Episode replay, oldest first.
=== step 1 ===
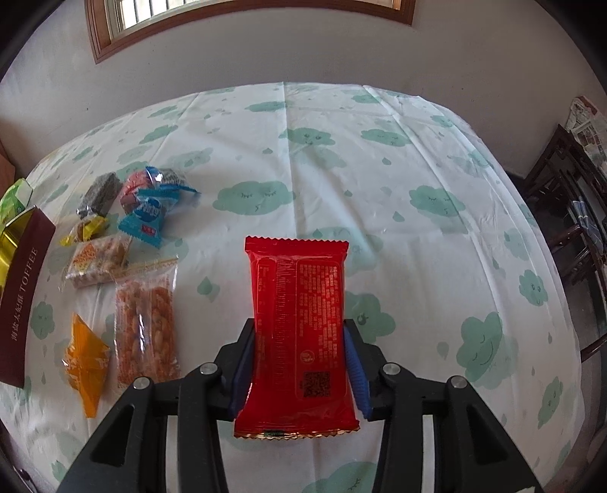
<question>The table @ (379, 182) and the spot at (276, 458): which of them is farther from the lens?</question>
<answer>the table @ (379, 182)</answer>
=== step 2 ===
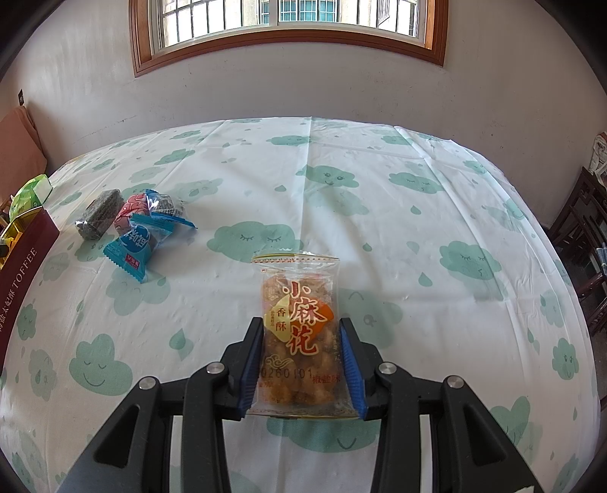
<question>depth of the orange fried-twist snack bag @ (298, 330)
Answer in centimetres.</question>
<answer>~10.6 cm</answer>
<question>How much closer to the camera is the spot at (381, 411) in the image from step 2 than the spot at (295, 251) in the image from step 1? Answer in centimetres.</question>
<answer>7.2 cm</answer>
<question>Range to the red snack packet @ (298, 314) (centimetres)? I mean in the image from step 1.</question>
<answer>~11.5 cm</answer>
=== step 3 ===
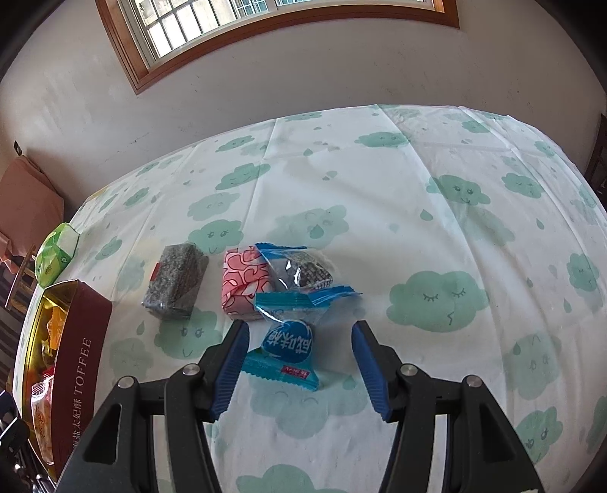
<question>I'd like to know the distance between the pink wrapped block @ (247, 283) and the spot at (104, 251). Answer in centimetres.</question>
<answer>~29.5 cm</answer>
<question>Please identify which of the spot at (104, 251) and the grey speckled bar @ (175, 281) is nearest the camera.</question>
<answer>the grey speckled bar @ (175, 281)</answer>
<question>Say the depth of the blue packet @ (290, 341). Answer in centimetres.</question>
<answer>~11.1 cm</answer>
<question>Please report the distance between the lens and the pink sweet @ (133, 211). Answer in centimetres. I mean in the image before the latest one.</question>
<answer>~16.9 cm</answer>
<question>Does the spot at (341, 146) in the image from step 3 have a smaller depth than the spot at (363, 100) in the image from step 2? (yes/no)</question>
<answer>yes</answer>
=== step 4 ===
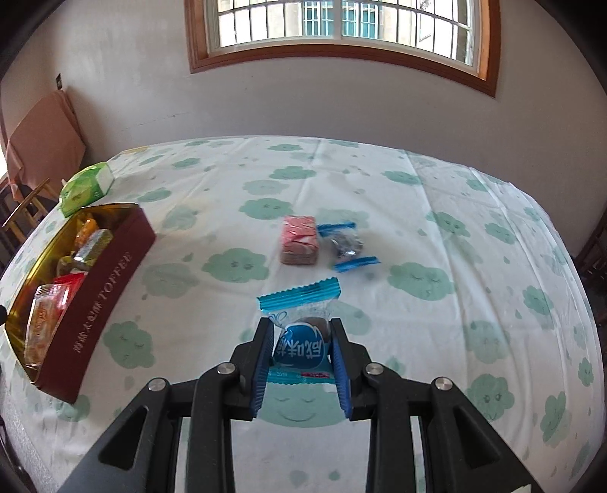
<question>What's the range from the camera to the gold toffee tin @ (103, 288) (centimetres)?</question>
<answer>~16.9 cm</answer>
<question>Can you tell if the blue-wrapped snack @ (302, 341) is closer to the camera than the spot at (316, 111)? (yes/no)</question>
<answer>yes</answer>
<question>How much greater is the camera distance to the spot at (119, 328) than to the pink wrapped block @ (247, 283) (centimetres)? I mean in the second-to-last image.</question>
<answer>~3.6 cm</answer>
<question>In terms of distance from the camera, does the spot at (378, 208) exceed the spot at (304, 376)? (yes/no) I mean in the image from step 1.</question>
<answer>yes</answer>
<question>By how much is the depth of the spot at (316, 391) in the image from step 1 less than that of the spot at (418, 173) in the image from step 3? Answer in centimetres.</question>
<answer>10.3 cm</answer>
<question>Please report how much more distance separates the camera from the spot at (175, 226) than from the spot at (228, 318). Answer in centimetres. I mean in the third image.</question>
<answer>~8.3 cm</answer>
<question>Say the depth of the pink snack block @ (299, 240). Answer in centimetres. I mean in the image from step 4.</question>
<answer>~20.6 cm</answer>
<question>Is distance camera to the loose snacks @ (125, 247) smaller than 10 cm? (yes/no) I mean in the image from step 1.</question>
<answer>no</answer>
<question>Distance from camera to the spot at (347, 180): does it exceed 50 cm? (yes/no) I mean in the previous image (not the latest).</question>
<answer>no</answer>
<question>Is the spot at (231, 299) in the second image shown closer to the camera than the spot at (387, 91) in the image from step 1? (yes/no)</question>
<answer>yes</answer>
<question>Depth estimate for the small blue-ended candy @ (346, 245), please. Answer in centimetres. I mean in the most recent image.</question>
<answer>~20.8 cm</answer>
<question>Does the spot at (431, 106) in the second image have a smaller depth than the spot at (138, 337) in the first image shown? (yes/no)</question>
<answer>no</answer>
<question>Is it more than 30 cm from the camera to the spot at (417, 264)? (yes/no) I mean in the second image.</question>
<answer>no</answer>
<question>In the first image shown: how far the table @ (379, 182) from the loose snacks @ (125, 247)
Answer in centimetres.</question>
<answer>~24.7 cm</answer>
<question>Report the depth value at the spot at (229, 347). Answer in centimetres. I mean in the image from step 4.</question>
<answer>~16.5 cm</answer>
